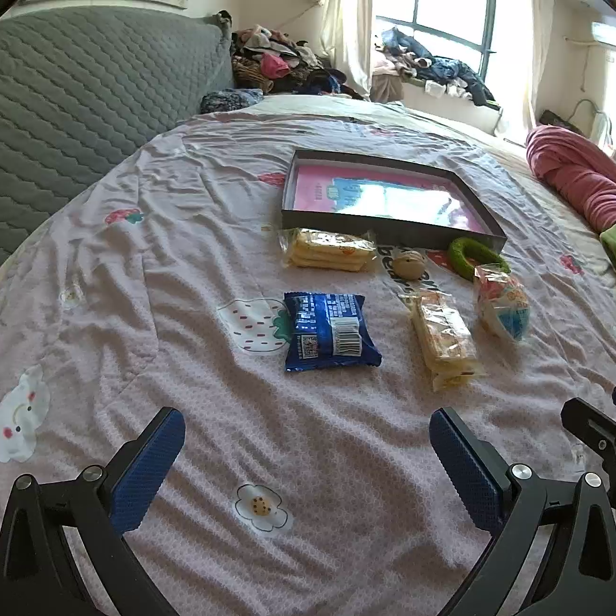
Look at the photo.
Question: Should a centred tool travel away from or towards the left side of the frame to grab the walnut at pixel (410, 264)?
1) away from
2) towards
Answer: 1) away from

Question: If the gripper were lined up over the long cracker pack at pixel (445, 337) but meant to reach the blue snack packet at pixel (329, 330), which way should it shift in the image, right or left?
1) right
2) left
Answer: 2) left

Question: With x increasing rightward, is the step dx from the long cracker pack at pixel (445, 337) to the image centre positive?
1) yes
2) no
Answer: 2) no

